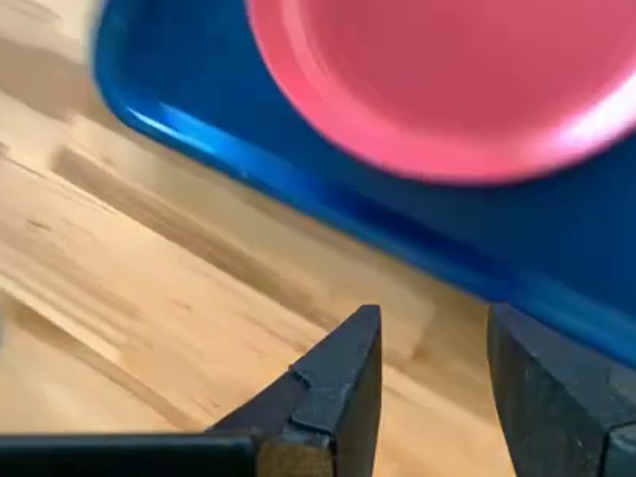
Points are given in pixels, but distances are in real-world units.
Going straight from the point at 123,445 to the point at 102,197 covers 358 mm.
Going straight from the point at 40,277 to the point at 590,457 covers 390 mm.
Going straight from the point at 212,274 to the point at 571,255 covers 213 mm.
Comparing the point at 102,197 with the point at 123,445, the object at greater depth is the point at 102,197.
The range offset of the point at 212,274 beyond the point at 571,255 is 76 mm.
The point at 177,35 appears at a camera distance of 355 mm.
